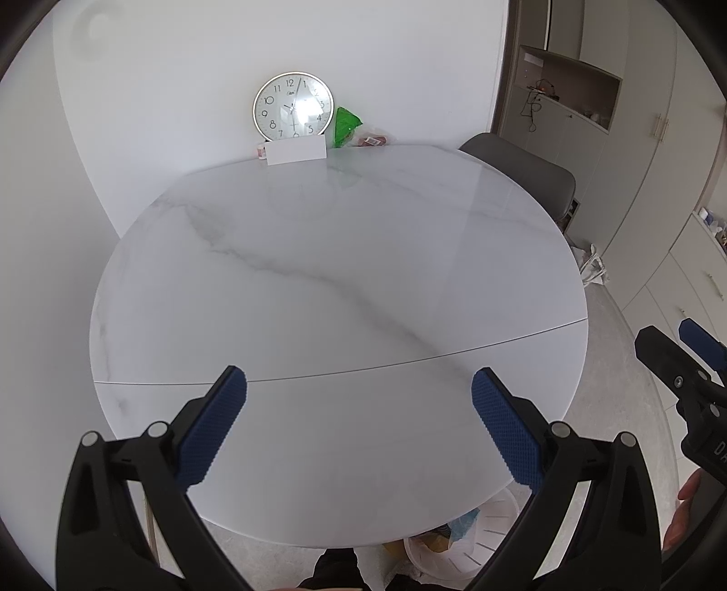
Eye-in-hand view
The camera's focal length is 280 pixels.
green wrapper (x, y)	(346, 125)
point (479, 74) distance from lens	66.0 cm
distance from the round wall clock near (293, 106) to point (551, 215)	85.0 cm
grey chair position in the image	(523, 177)
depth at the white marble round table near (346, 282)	47.0 cm
